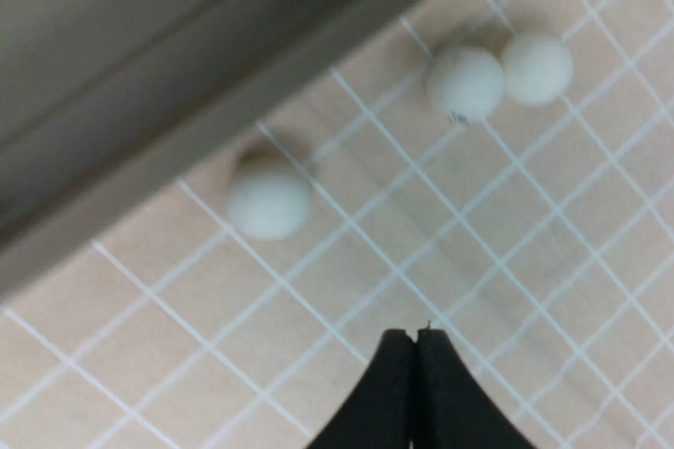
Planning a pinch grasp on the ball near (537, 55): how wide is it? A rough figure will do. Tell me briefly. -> Around 3 cm across.
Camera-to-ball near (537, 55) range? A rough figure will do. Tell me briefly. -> Approximately 28 cm.
